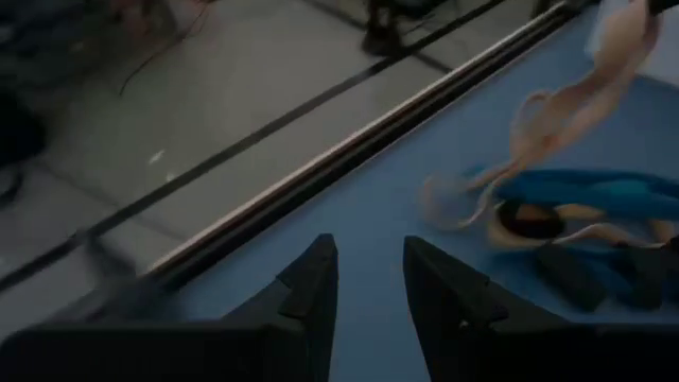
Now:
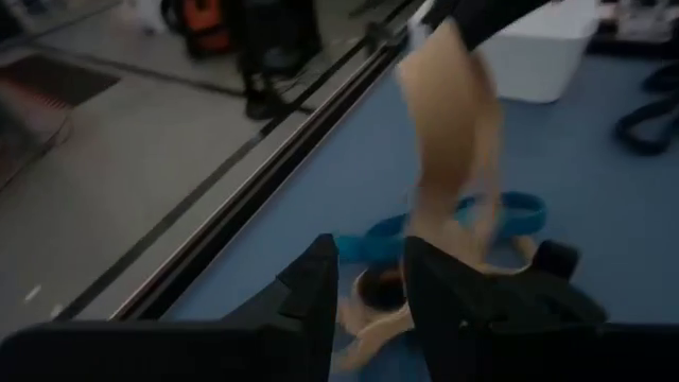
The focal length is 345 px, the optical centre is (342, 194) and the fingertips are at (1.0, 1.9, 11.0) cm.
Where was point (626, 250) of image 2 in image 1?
out of view
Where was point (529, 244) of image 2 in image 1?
[669, 229]
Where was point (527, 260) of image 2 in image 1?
[661, 240]
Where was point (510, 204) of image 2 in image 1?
[659, 189]
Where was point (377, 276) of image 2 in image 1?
[515, 209]
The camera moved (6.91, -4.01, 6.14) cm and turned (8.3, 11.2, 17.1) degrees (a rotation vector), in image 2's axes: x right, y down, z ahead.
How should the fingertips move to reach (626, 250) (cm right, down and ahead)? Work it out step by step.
In image 1: out of view, so can't triangulate
Depth by eye ≈ 26.6 cm
Right of the camera ≈ 22.3 cm
Down from the camera ≈ 4.4 cm
Offset = (right, down, depth) - fingertips = (22.3, 4.4, 26.6) - (1.0, 1.9, 11.0) = (21.3, 2.5, 15.6) cm
Between the fingers? no
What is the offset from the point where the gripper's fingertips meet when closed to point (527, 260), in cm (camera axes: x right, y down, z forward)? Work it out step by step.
In image 1: (661, 240)
Lens distortion: small
Corrected for the turn = (661, 240) rotated by (-8.3, -11.2, -17.1) degrees = (563, 206)
Disparity in y = 206 - 260 = -54 px
Pixels from centre = 206 - 194 = 12 px
Depth = (focal length * move down - pixels from centre * move ahead) / disparity = (345 * (-4.01) - 12 * 6.14) / (-54) = (-1383.45 - 73.68) / (-54) = -1457.13 / (-54) = 27.0 cm
Right of the camera ≈ 14.7 cm
Down from the camera ≈ 5.2 cm
Offset = (right, down, depth) - fingertips = (14.7, 5.2, 27.0) - (1.0, 1.9, 11.0) = (13.7, 3.3, 16.0) cm
Between the fingers? no
